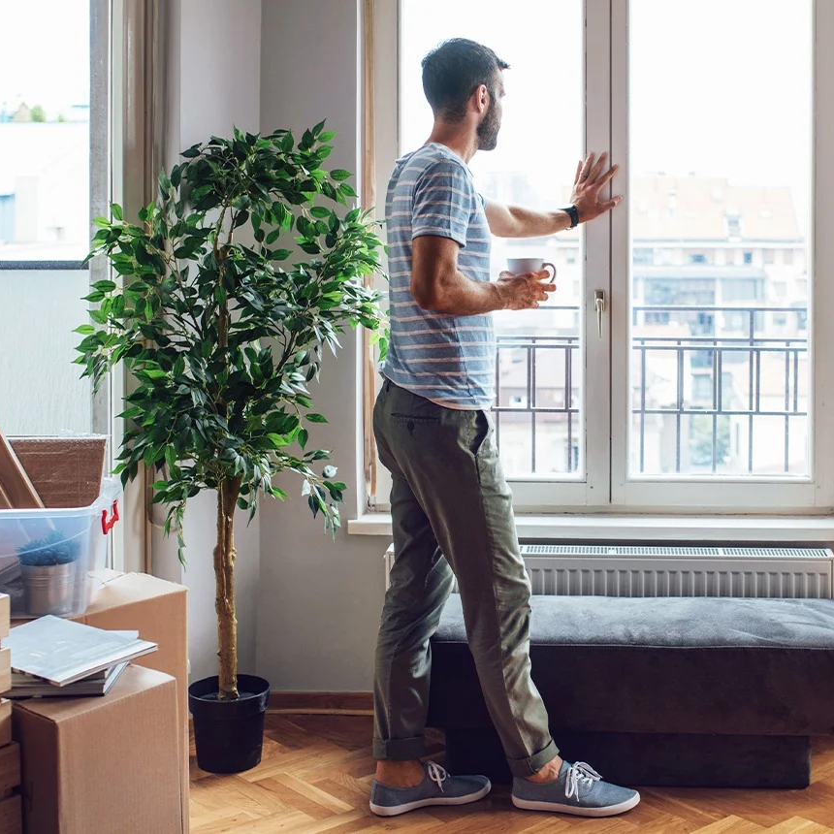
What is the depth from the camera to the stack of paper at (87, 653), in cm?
152.7
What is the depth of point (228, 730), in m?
2.518
